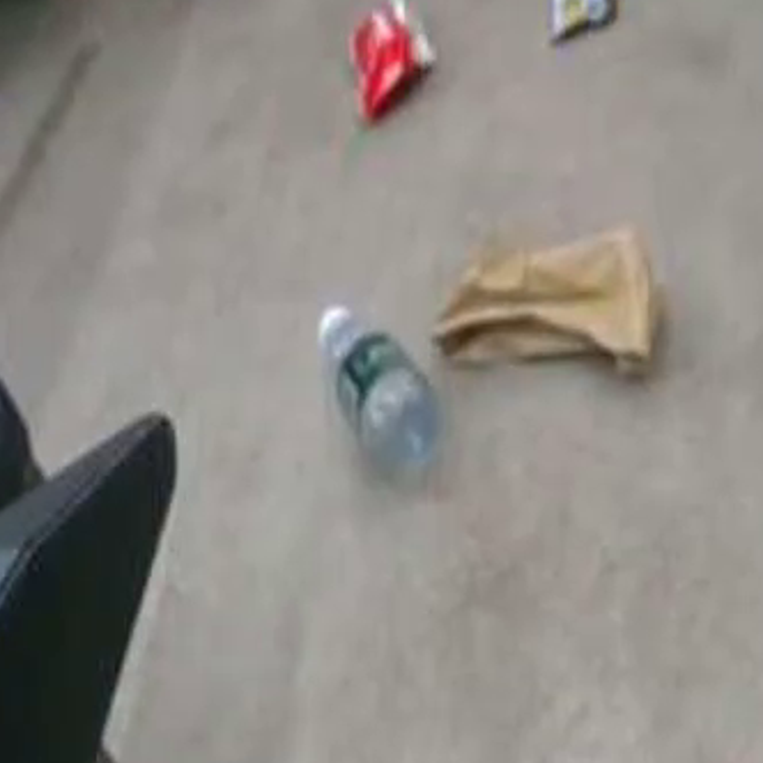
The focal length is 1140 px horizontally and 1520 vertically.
### More than 10cm wide: is that true of the bottle?
1) No
2) Yes
1

### Could you check which is nearer to the camera, the red packet or the brown paper?
1) the brown paper
2) the red packet
1

### What is the true 3D distance from the red packet seen at column 389, row 44 to the brown paper seen at column 580, row 297?
1) 46.2cm
2) 21.5cm
1

